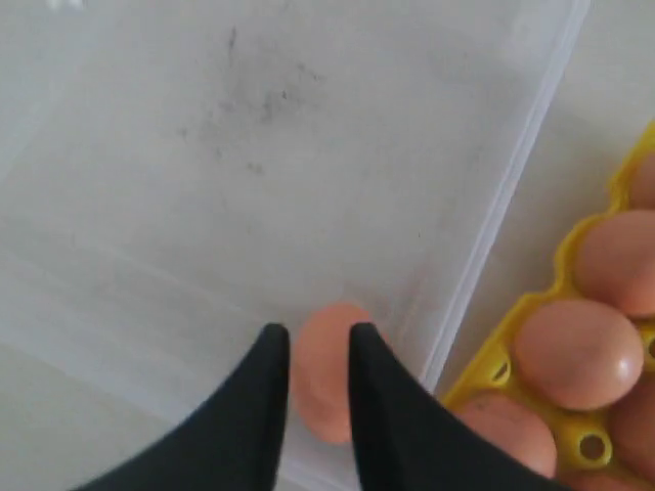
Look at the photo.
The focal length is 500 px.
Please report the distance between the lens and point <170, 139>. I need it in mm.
257 mm
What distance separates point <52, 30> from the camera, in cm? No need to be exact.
27 cm
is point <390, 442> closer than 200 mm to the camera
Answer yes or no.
yes
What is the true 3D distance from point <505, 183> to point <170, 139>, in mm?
172 mm
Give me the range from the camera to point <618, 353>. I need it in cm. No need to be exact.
18 cm
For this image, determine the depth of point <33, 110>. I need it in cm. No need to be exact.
26 cm
